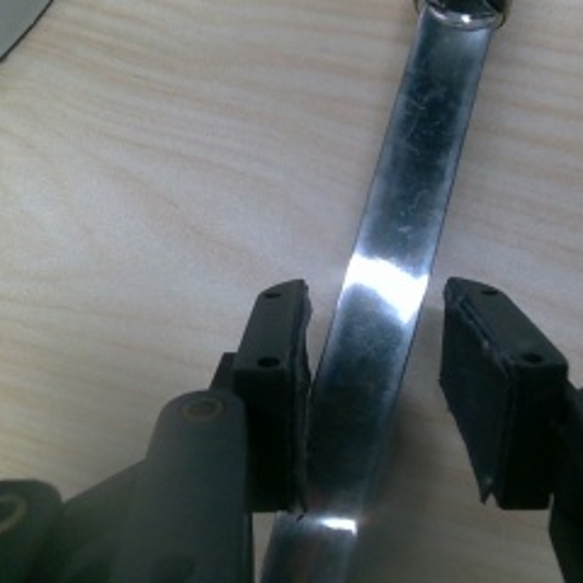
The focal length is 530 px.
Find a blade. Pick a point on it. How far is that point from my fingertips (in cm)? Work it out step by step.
Where the fingertips would meet: at (371, 321), depth: about 11.2 cm
Blade: at (360, 370), depth: about 9.3 cm
Ahead = object depth - fingertip depth = 9.3 - 11.2 = -1.9 cm
Right of the fingertips: about -0.3 cm
Down from the fingertips: about 0.7 cm
Straight-line distance = sqrt(ahead^2 + right^2 + down^2) = sqrt((-1.9)^2 + (-0.3)^2 + 0.7^2) = 2.0 cm
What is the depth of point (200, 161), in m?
0.13
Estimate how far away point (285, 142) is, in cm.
13.0
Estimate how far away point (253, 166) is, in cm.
12.9
